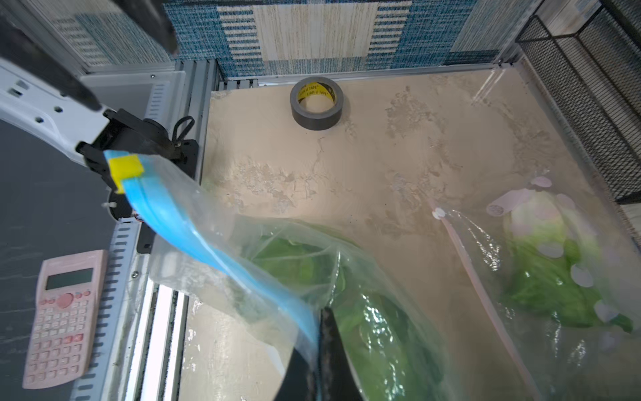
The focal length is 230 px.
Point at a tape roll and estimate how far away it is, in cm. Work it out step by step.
Pixel: (314, 85)
Opposite edges: (316, 76), (316, 130)
Size in pixels = 130 − 76 = 54 px
Real size ≈ 11.1 cm
Depth = focal length × real size / size in pixels = 230 × 11.1 / 54 = 47.3 cm
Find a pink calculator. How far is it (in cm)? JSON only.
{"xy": [70, 279], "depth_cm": 32.5}
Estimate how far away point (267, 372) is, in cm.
30.0
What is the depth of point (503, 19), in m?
0.510
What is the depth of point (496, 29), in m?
0.527
